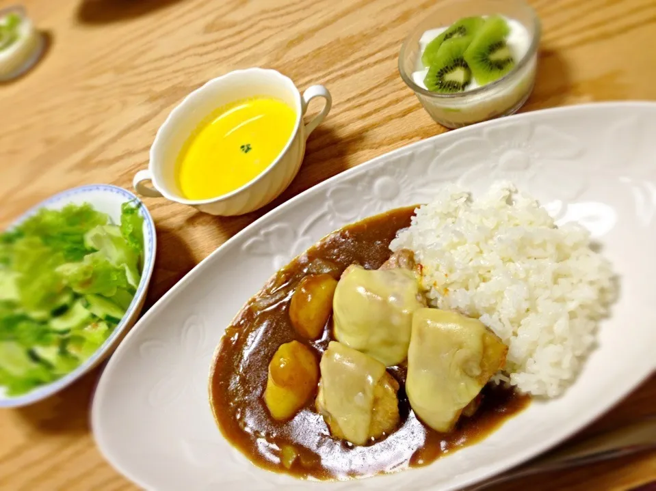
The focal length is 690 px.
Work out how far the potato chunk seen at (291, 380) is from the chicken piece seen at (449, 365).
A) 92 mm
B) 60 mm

A

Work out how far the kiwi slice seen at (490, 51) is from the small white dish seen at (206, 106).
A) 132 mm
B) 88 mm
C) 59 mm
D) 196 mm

D

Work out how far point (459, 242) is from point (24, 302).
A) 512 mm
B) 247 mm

B

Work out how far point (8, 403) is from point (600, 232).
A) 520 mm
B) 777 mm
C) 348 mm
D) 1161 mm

C

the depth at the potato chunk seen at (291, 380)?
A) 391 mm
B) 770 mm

A

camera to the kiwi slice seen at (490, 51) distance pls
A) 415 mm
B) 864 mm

A

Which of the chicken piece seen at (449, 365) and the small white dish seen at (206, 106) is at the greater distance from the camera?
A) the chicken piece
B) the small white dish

B

